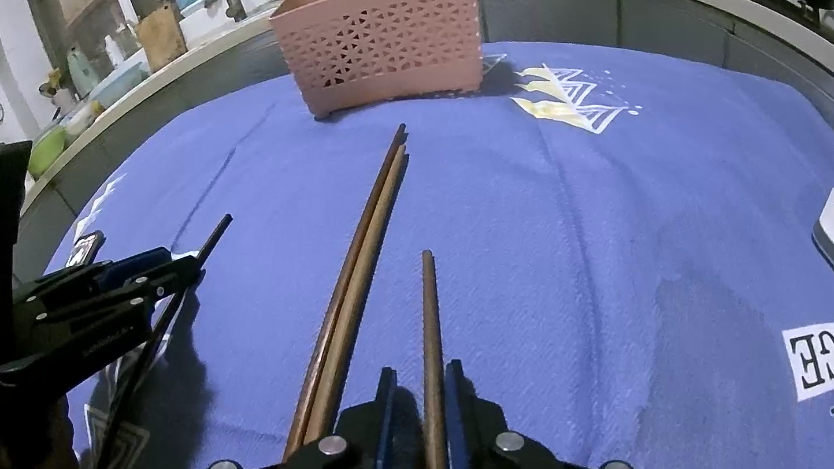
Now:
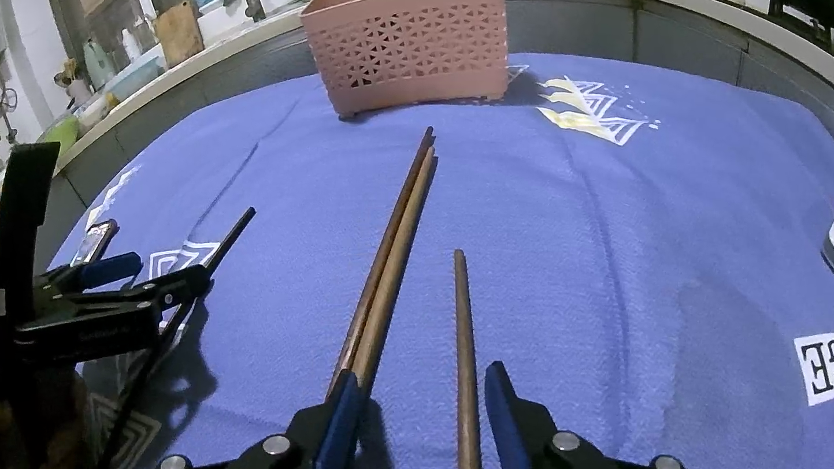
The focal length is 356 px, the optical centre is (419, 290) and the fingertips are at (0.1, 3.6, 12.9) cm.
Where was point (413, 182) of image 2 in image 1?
[383, 181]
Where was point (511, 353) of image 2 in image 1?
[479, 356]
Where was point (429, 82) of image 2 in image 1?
[402, 77]
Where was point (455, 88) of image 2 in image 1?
[429, 82]
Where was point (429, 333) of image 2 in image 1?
[398, 337]
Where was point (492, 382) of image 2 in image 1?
[449, 382]
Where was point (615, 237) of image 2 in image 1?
[589, 230]
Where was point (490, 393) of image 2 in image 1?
[449, 393]
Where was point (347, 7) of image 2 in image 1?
[316, 6]
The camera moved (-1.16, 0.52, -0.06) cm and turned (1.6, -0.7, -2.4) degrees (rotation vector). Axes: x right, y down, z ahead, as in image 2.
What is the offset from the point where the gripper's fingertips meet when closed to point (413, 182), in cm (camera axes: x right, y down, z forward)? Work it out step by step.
Same point in image 1: (383, 181)
Lens distortion: small
With the camera's turn undone = (383, 181) rotated by (-1.6, 0.7, 2.4) degrees = (392, 191)
Parallax in x = 392 - 413 = -21 px
Pixels from centre = 392 - 419 = -27 px
Depth = (focal length × move right - pixels from centre × move ahead) / parallax = (356 × (-1.16) - (-27) × (-0.06)) / (-21) = (-412.96 - 1.62) / (-21) = -414.58 / (-21) = 19.7 cm
Right of the camera ≈ -0.3 cm
Down from the camera ≈ -6.3 cm
From the fingertips = (right, down, depth) - fingertips = (-0.3, -6.3, 19.7) - (0.1, 3.6, 12.9) = (-0.4, -9.9, 6.8) cm
Between the fingers? no
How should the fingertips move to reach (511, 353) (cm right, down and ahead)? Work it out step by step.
Same point in image 1: (479, 356)
Lens distortion: small
With the camera's turn undone = (479, 356) rotated by (-1.6, 0.7, 2.4) degrees = (481, 369)
Parallax in x = 481 - 511 = -30 px
Pixels from centre = 481 - 419 = 62 px
Depth = (focal length × move right - pixels from centre × move ahead) / parallax = (356 × (-1.16) - 62 × (-0.06)) / (-30) = (-412.96 - (-3.72)) / (-30) = -409.24 / (-30) = 13.6 cm
Right of the camera = (x - centre x) × depth / focal length = (511 - 419) × 13.6 / 356 = 3.5 cm
Down from the camera = (y - centre y) × depth / focal length = (353 - 290) × 13.6 / 356 = 2.4 cm
From the fingertips = (right, down, depth) - fingertips = (3.5, 2.4, 13.6) - (0.1, 3.6, 12.9) = (3.4, -1.2, 0.7) cm
Between the fingers? maybe
